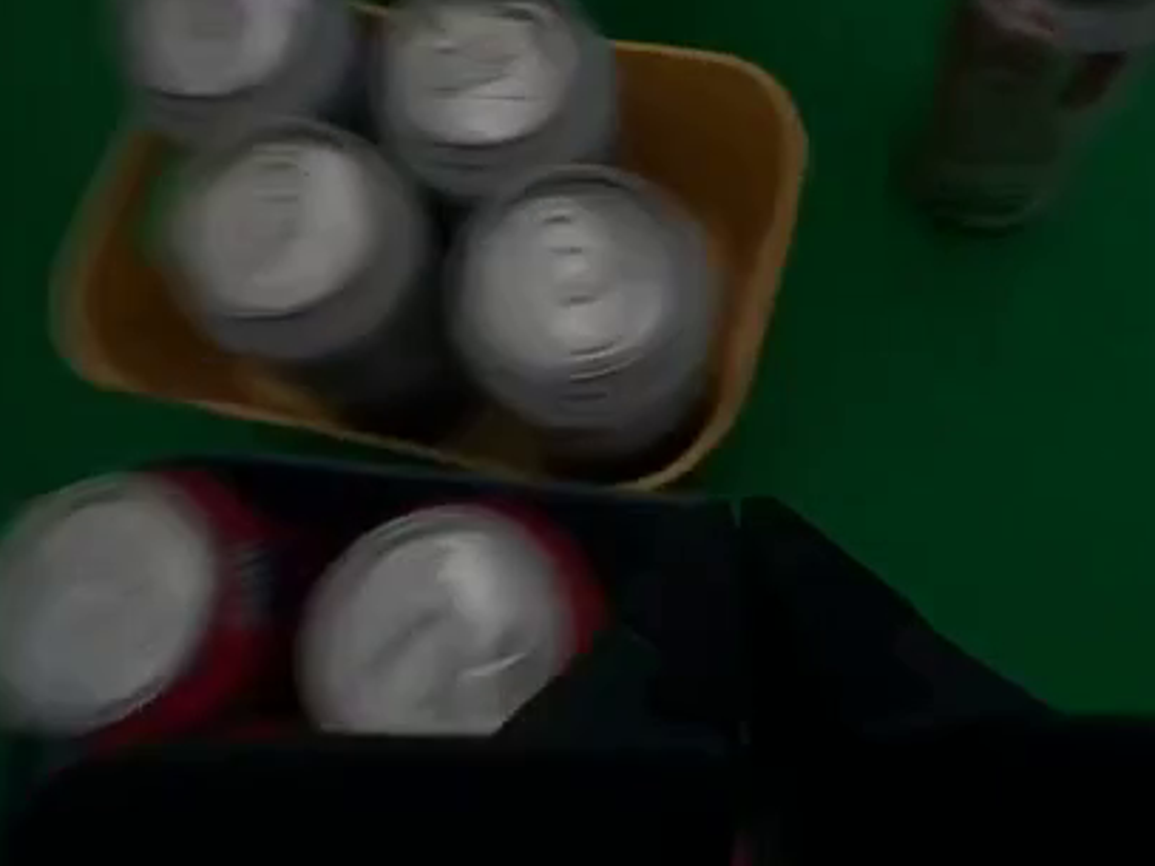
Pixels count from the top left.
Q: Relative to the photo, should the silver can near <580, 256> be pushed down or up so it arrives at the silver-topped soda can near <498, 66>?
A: up
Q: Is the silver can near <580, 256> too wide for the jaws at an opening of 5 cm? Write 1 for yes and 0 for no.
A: 1
